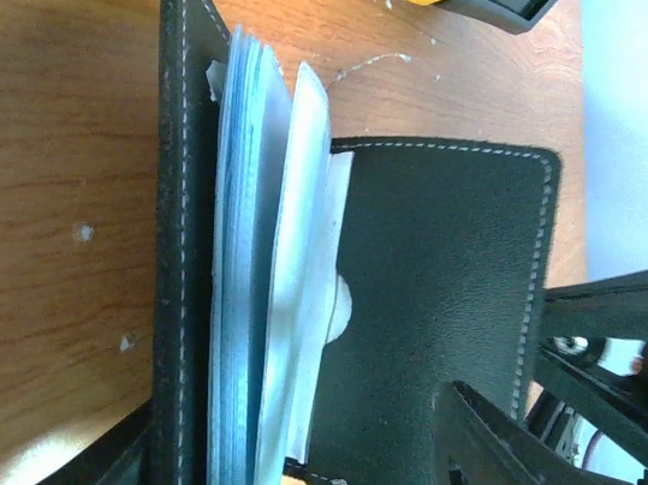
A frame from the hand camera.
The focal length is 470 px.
The spot at pixel (613, 334) or the spot at pixel (256, 63), which one's closer?
the spot at pixel (256, 63)
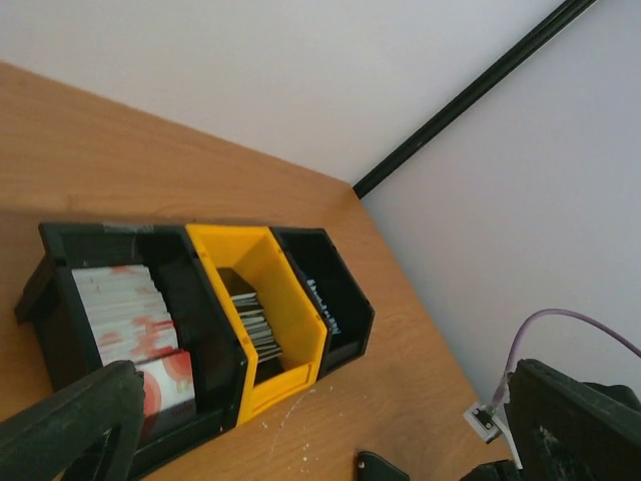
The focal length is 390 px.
The spot at pixel (180, 452) or the spot at pixel (467, 217), which one's closer?
the spot at pixel (180, 452)
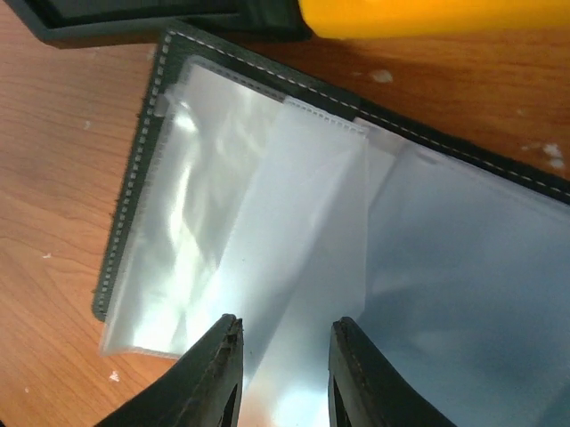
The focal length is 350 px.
The spot at pixel (324, 184) or the spot at pixel (374, 348), which one's closer?
the spot at pixel (374, 348)
